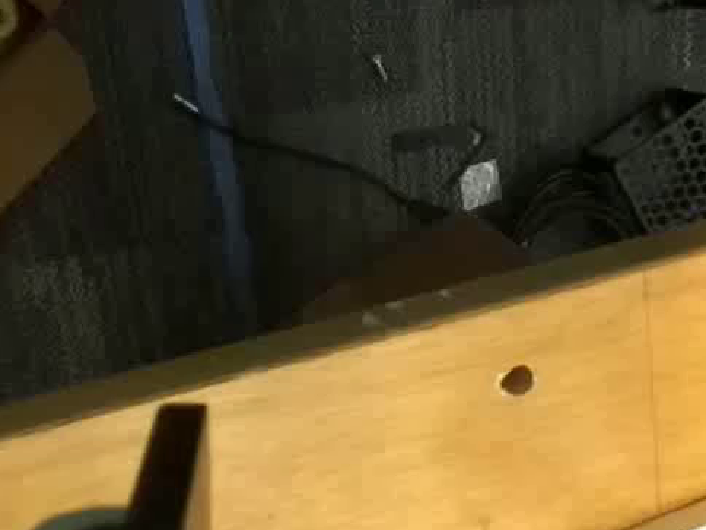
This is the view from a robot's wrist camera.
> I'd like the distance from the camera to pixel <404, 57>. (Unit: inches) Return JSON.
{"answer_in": 51.9}
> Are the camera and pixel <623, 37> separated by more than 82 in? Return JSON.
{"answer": false}
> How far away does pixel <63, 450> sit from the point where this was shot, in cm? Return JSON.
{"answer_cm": 28.7}
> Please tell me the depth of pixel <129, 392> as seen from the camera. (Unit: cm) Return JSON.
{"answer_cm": 29.5}
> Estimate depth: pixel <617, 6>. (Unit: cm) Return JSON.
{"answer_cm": 137.3}
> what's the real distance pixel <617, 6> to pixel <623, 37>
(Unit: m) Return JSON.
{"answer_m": 0.040}
